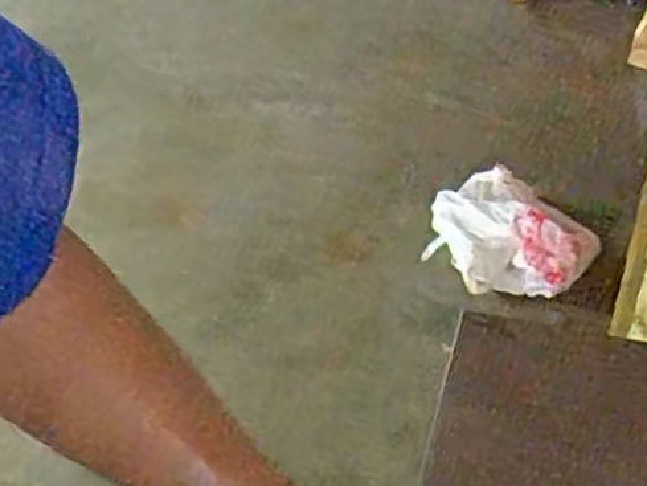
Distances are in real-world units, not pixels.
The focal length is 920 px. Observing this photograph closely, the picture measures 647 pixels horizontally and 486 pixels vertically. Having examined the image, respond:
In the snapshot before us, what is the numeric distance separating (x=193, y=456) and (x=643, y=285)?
917 mm

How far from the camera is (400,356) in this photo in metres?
1.49

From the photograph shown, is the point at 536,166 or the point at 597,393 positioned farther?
the point at 536,166

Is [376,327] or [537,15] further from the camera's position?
[537,15]

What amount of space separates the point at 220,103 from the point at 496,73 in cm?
59.0

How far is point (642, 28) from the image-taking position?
62.37 inches

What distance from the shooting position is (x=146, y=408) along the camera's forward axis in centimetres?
44.7

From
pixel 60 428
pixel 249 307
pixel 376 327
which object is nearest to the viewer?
pixel 60 428

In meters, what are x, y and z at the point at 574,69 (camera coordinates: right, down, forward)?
(0.504, -0.347, 1.823)

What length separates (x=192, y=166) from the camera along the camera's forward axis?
6.217 feet

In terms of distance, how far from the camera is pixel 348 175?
1894 millimetres

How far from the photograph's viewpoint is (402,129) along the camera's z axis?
206.6 cm

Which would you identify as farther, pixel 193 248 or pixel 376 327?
pixel 193 248

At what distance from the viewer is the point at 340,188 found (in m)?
1.90

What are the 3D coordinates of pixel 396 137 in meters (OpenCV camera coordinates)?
(0.165, -0.236, 2.074)

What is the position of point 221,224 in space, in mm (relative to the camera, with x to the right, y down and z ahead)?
(-198, -34, 1860)

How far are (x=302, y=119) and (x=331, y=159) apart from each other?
103mm

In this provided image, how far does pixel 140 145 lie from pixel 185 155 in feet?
0.29

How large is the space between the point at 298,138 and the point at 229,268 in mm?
323

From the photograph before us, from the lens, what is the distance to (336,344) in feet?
5.21

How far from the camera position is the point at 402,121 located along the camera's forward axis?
2073mm

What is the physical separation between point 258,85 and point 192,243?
38.3 cm

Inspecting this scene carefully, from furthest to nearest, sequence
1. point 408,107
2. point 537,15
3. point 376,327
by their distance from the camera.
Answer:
point 408,107, point 537,15, point 376,327
